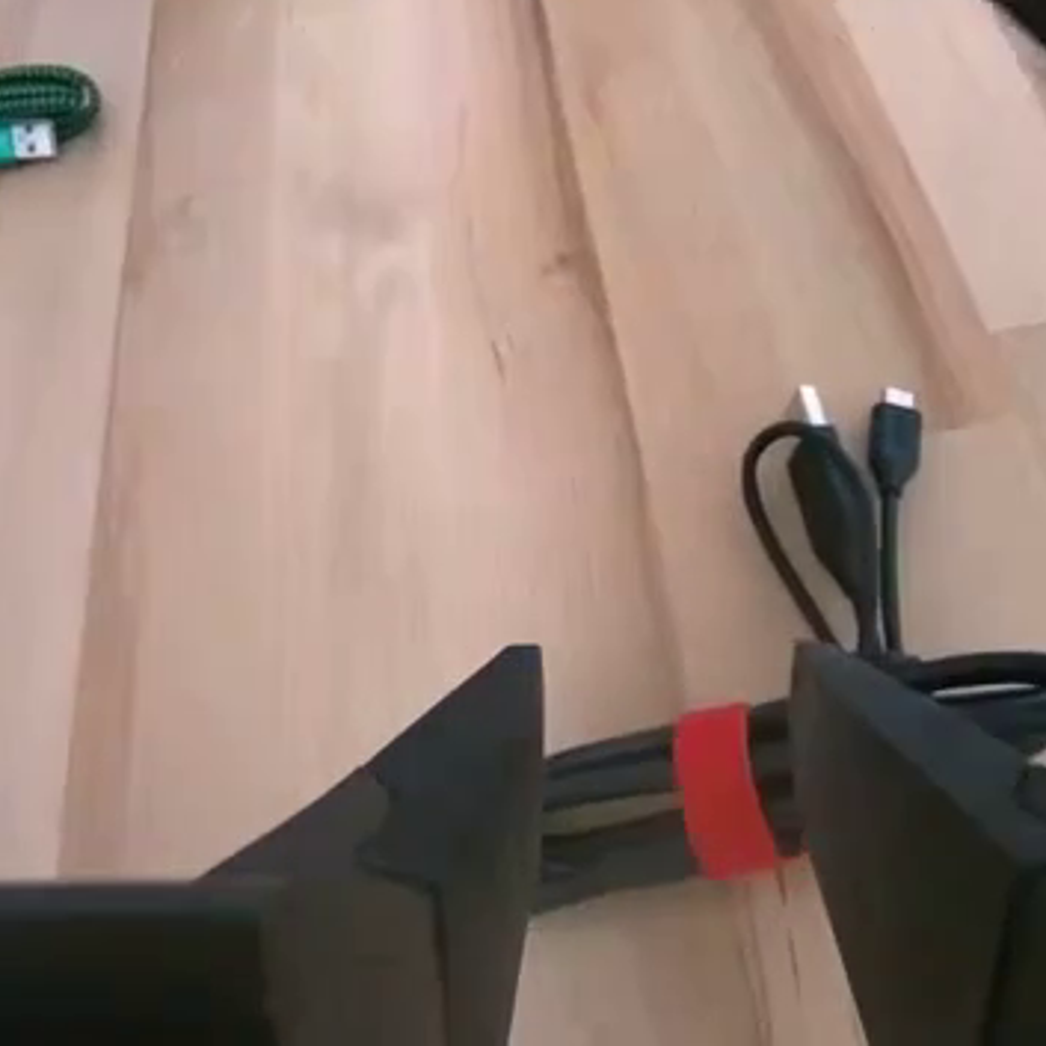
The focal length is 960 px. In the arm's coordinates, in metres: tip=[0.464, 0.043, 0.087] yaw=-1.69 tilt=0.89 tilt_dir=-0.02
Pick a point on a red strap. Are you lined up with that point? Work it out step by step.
Red strap: at (715, 786)
Where the gripper would land if lowered vertically: (688, 814)
Error right in the picture ≈ 0.005 m
Error up in the picture ≈ 0.005 m
Picture right, in the arm's axes = (cos(yaw), sin(yaw)) = (cos(-1.69), sin(-1.69)) = (-0.119, -0.993)
Picture up, in the arm's axes = (-sin(yaw), cos(yaw)) = (0.993, -0.119)
Move = error right × picture right + error up × picture up = 0.005 × (-0.119, -0.993) + 0.005 × (0.993, -0.119) = (0.004, -0.006) m
Target = tip + move = (0.464, 0.043) + (0.004, -0.006) = (0.468, 0.037) m
Length of the move = √(0.004² + (-0.006)²) = 0.007 m
Lined up (within 0.02 m)? 0.007 < 0.02, so yes
